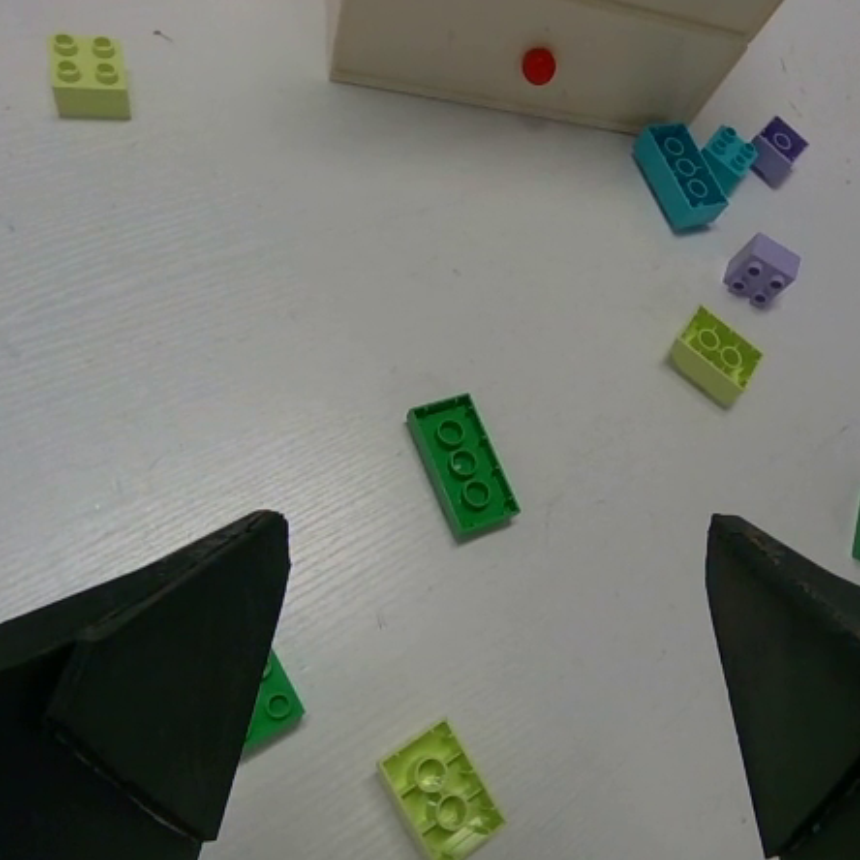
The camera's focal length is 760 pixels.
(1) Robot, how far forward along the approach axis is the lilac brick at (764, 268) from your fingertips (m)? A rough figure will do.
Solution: 0.29
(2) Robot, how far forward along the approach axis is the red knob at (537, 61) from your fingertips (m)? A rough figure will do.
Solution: 0.36
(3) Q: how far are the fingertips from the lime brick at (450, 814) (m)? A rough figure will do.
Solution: 0.20
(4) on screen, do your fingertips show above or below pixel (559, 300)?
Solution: below
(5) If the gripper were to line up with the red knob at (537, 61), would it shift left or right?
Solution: right
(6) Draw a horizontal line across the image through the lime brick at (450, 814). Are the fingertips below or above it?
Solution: above
